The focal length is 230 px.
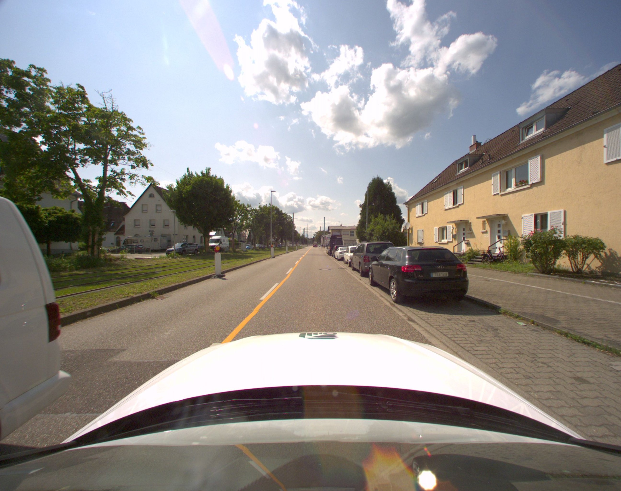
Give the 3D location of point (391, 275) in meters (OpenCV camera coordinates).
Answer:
(2.13, 0.86, 6.41)

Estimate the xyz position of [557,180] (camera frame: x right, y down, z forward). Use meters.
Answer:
(11.30, -2.90, 10.80)

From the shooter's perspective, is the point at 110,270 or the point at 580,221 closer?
the point at 110,270

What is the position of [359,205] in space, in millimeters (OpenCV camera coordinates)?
(8304, -7099, 42764)

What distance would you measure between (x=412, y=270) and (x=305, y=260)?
17.1 metres

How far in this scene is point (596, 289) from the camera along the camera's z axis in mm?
6461

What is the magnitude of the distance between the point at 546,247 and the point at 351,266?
8491mm

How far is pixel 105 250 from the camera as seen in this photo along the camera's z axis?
2.32 m

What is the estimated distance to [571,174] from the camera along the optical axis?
10.2 m

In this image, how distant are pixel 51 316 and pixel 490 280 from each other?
34.9 ft

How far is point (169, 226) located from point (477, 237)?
48.4 metres

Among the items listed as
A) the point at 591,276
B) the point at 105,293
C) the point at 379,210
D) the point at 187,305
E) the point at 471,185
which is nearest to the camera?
the point at 105,293

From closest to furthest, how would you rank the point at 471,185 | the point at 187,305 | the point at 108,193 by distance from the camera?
1. the point at 187,305
2. the point at 471,185
3. the point at 108,193

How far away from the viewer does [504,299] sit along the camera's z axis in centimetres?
564

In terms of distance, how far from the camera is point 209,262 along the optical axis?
2061 cm

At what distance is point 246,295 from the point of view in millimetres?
7220

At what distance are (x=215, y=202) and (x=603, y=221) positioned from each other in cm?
3424

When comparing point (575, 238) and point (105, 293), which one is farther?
point (575, 238)

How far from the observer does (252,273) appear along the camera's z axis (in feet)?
41.5

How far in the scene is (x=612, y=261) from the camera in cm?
884

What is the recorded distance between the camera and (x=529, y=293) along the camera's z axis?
20.6ft

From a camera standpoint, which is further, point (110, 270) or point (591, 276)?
point (591, 276)

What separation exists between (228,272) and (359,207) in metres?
33.5
